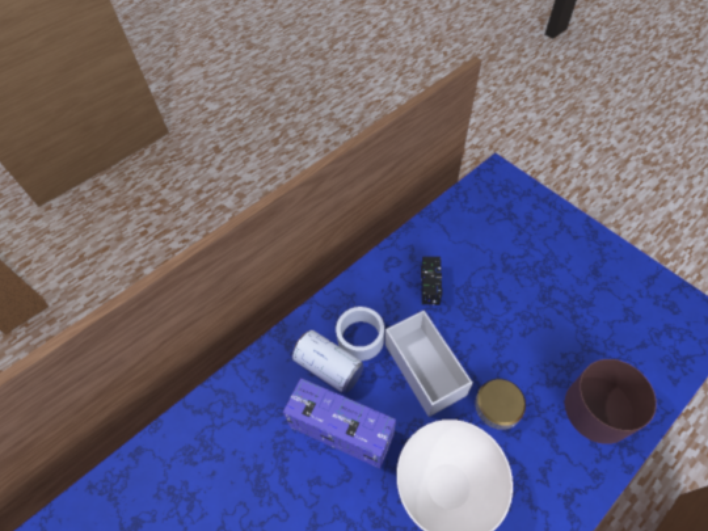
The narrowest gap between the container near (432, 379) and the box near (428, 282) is 4.8 centimeters.
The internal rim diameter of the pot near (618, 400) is 12.0 centimeters.
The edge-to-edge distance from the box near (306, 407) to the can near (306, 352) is 2.3 centimeters.
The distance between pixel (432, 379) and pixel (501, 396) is 12.9 centimeters.
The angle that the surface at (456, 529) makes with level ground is 51 deg.
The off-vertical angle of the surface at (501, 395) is 90 deg.
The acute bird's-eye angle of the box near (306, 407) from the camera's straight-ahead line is 62 deg.
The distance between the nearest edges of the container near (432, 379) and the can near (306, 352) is 6.2 centimeters.
